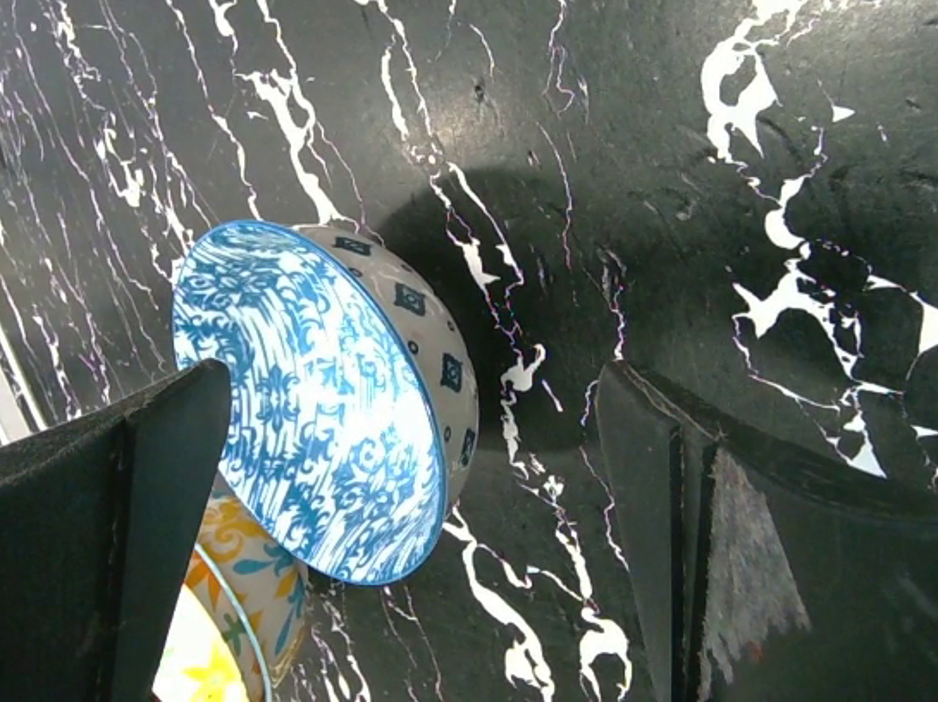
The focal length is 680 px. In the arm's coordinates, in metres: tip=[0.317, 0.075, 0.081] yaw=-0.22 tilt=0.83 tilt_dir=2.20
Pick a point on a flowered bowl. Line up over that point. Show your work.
Flowered bowl: at (248, 582)
Where the gripper would land: (564, 289)
Gap right in the picture ≈ -0.116 m
Gap up in the picture ≈ -0.149 m
Picture right, in the arm's axes = (cos(yaw), sin(yaw)) = (cos(-0.22), sin(-0.22)) = (0.976, -0.218)
Picture up, in the arm's axes = (-sin(yaw), cos(yaw)) = (0.218, 0.976)
Move = gap right × picture right + gap up × picture up = -0.116 × (0.976, -0.218) + (-0.149) × (0.218, 0.976) = (-0.146, -0.120) m
Goal = tip + move = (0.317, 0.075) + (-0.146, -0.120) = (0.171, -0.045) m
Length of the move = √((-0.146)² + (-0.120)²) = 0.189 m
Already lined up (within 0.02 m)? 0.189 ≥ 0.02, so no
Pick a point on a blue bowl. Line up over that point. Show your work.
Blue bowl: at (333, 460)
Where the gripper would land: (564, 289)
Gap right in the picture ≈ -0.075 m
Gap up in the picture ≈ -0.078 m
Picture right, in the arm's axes = (cos(yaw), sin(yaw)) = (cos(-0.22), sin(-0.22)) = (0.976, -0.218)
Picture up, in the arm's axes = (-sin(yaw), cos(yaw)) = (0.218, 0.976)
Move = gap right × picture right + gap up × picture up = -0.075 × (0.976, -0.218) + (-0.078) × (0.218, 0.976) = (-0.090, -0.060) m
Goal = tip + move = (0.317, 0.075) + (-0.090, -0.060) = (0.227, 0.015) m
Length of the move = √((-0.090)² + (-0.060)²) = 0.108 m
Already lined up (within 0.02 m)? 0.108 ≥ 0.02, so no
